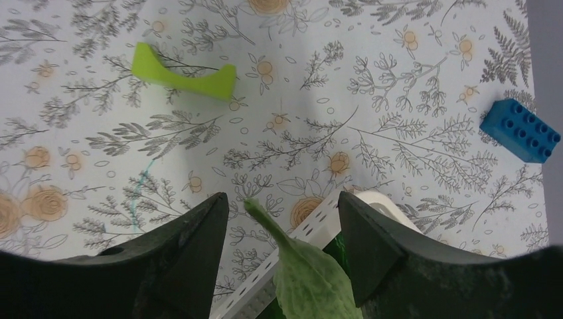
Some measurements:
> Does the white basket at pixel (317, 230) appear on the left or right relative to the tool tip?
Right.
